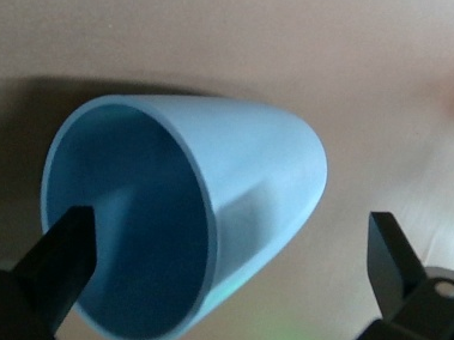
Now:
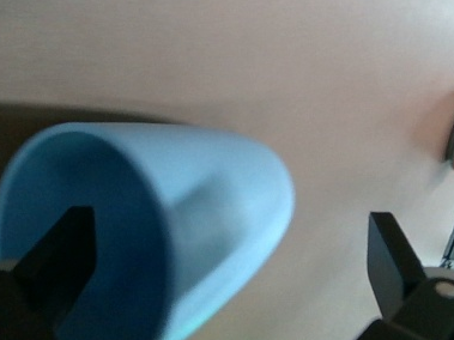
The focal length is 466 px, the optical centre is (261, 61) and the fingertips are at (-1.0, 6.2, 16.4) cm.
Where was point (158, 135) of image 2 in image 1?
[195, 108]
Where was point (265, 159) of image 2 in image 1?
[299, 131]
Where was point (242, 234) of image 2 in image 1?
[275, 208]
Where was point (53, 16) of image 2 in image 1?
out of view
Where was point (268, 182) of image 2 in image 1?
[302, 154]
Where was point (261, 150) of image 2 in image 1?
[295, 122]
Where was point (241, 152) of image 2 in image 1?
[275, 124]
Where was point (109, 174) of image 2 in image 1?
[150, 144]
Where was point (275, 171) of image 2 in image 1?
[308, 143]
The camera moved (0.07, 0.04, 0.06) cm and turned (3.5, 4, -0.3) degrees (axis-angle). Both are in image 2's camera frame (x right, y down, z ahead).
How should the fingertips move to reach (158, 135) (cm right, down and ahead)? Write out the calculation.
Same point in image 1: (195, 108)
Lens distortion: small
Corrected for the turn = (195, 108) rotated by (-3.5, -4, 0.3) degrees = (160, 137)
Shift in x = 160 - 158 = 2 px, too small to triangulate
Estimated depth ≈ 15.3 cm
Right of the camera = (x - centre x) * depth / focal length = (158 - 261) * 15.3 / 466 = -3.4 cm
Down from the camera = (y - centre y) * depth / focal length = (135 - 61) * 15.3 / 466 = 2.4 cm
From the fingertips = (right, down, depth) - fingertips = (-3.4, 2.4, 15.3) - (-1.0, 6.2, 16.4) = (-2.4, -3.8, -1.1) cm
Between the fingers? no
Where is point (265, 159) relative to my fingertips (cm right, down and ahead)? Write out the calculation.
Same point in image 1: (299, 131)
Lens distortion: small
Corrected for the turn = (299, 131) rotated by (-3.5, -4, 0.3) degrees = (266, 160)
Shift in x = 266 - 265 = 1 px, too small to triangulate
Estimated depth ≈ 19.5 cm
Right of the camera = (x - centre x) * depth / focal length = (265 - 261) * 19.5 / 466 = 0.2 cm
Down from the camera = (y - centre y) * depth / focal length = (159 - 61) * 19.5 / 466 = 4.1 cm
From the fingertips = (right, down, depth) - fingertips = (0.2, 4.1, 19.5) - (-1.0, 6.2, 16.4) = (1.2, -2.1, 3.1) cm
Between the fingers? no
